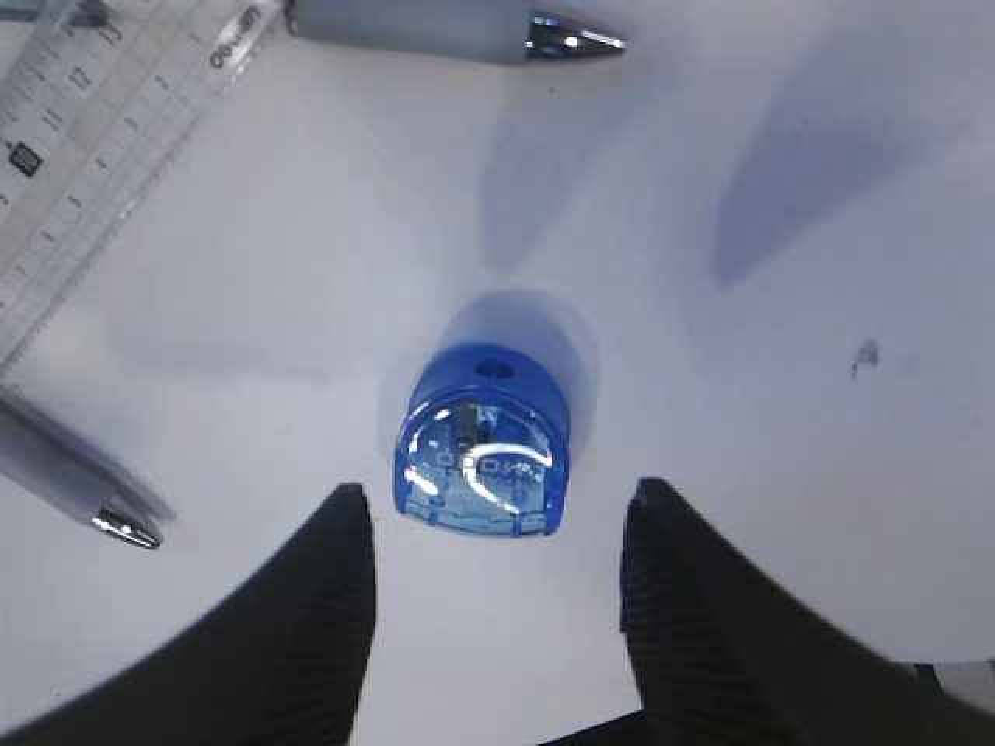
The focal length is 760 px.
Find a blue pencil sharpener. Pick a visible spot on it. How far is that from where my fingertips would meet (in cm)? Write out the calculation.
Where the fingertips would meet: pixel (493, 503), depth ≈ 12.1 cm
Blue pencil sharpener: pixel (482, 459), depth ≈ 15.2 cm
Ahead = object depth - fingertip depth = 15.2 - 12.1 = 3.1 cm
Right of the fingertips ≈ -0.2 cm
Down from the fingertips ≈ -0.2 cm
Total distance = √(ahead² + right² + down²) = √(3.1² + (-0.2)² + (-0.2)²) = 3.1 cm
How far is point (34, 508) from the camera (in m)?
0.193
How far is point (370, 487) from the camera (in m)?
0.182
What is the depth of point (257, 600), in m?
0.084
